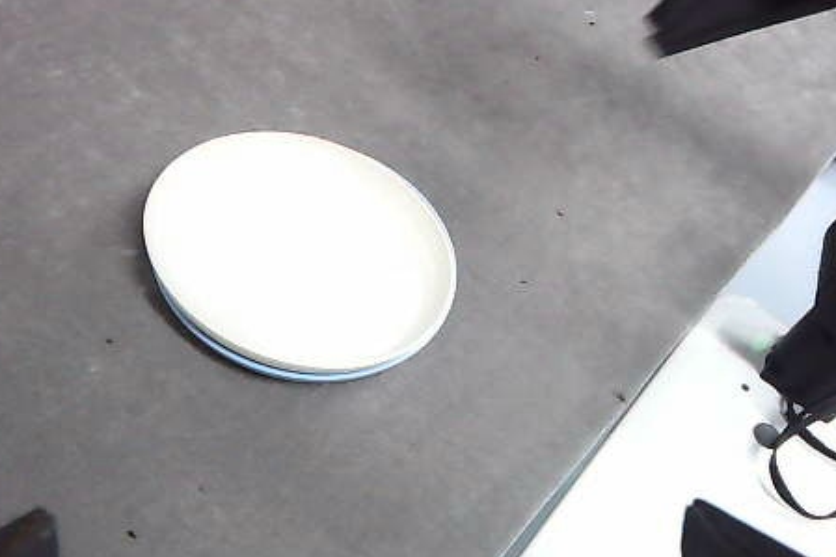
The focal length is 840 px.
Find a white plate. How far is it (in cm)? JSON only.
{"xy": [300, 250], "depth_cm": 56.6}
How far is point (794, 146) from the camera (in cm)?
76.5
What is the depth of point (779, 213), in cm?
70.8
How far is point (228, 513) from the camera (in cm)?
46.5
